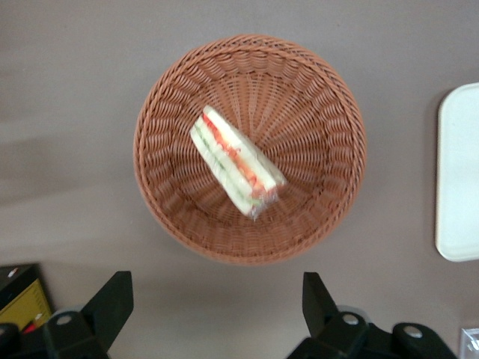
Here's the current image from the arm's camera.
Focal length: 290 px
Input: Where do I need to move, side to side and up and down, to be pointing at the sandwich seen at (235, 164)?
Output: Slide 0.6 cm right and 4.6 cm up.
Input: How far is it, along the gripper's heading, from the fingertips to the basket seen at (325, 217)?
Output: It's 22.5 cm.
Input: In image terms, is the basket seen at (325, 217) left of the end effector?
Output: No
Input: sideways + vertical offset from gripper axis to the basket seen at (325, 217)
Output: Shift 12.7 cm right and 3.1 cm down.
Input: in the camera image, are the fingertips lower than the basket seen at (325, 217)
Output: Yes.
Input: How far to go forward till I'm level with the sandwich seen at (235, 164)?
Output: 16.6 cm along the approach axis.
